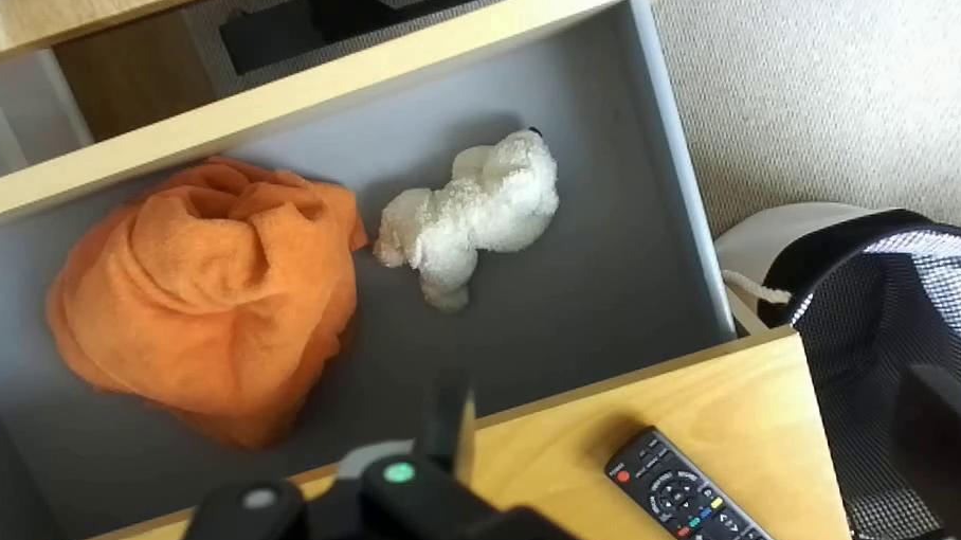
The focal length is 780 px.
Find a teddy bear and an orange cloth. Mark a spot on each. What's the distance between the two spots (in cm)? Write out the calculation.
Teddy bear: pixel (476, 210), depth ≈ 67.5 cm
Orange cloth: pixel (213, 290), depth ≈ 63.9 cm
Difference across the image ≈ 22.6 cm
Depth difference = 67.5 - 63.9 = 3.6 cm
Straight-line distance = √(difference across the image² + depth difference²) = √(22.6² + 3.6²) = 22.9 cm
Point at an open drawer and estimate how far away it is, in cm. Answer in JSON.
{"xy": [270, 101], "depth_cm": 56.0}
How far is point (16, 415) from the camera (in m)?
0.85
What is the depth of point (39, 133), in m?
1.12
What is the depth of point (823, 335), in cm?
121.0
